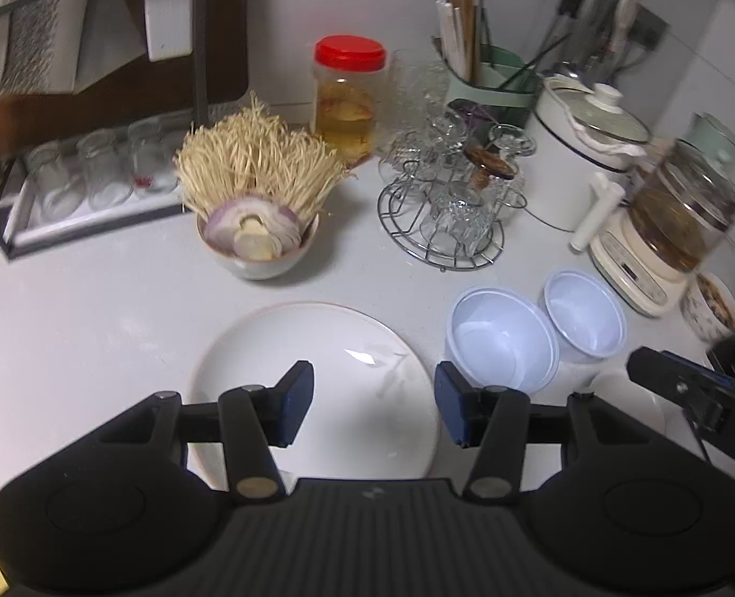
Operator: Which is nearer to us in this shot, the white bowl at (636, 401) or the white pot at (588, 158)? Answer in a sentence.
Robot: That would be the white bowl.
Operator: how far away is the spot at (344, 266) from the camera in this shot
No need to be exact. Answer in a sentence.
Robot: I'd say 43 cm.
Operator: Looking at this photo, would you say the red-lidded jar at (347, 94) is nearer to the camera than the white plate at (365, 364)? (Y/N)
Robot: N
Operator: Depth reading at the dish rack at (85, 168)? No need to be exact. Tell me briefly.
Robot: 37 cm or so.
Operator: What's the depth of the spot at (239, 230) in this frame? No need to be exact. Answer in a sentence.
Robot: The depth is 32 cm.
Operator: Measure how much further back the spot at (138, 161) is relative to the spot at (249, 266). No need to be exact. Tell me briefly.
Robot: Approximately 6 cm.
